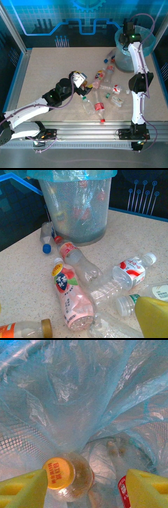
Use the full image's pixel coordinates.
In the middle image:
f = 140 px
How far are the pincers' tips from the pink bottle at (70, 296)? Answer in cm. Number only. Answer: 22.1
